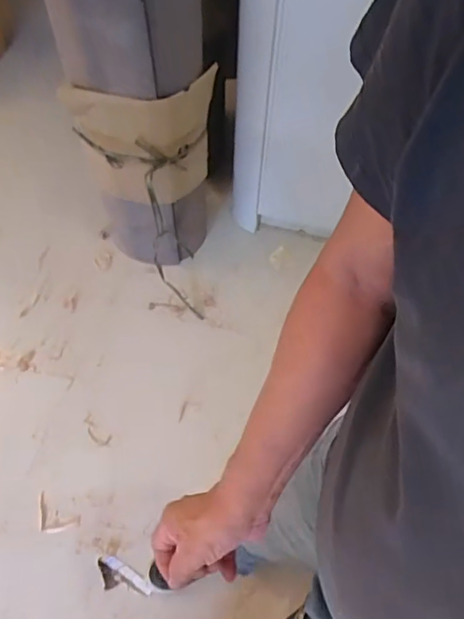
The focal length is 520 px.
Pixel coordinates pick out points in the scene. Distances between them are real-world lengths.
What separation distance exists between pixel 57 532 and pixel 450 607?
1.18 meters

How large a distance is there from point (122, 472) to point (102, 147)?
81.3 centimetres

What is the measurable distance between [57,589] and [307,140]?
1.35 metres

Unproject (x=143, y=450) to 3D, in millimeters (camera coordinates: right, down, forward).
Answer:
(-231, 370, 1363)

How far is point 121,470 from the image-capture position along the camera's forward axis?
1326 millimetres

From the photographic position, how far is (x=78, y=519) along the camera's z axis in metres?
1.25

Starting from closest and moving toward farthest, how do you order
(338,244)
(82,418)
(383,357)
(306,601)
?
(383,357), (338,244), (306,601), (82,418)

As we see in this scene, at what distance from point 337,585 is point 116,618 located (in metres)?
1.03

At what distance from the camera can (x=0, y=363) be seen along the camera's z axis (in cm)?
147.3

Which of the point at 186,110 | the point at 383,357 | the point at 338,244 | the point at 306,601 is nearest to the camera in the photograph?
the point at 383,357

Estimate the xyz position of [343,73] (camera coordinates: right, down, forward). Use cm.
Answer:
(31.2, -65.5, 143.2)

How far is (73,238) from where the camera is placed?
1.67 m

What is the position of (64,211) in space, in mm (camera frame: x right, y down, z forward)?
(-527, -309, 1685)

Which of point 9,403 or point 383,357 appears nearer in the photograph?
point 383,357

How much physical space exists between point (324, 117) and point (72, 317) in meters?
0.95

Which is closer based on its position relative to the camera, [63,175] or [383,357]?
[383,357]

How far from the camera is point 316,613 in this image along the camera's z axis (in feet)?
3.46

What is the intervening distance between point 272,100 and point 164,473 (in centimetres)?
103.5

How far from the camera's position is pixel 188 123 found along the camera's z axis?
1.29 m

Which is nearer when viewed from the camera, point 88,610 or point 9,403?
point 88,610

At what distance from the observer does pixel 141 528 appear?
1.25m

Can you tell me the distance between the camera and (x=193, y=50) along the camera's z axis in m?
1.16

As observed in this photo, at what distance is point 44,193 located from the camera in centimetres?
177.1
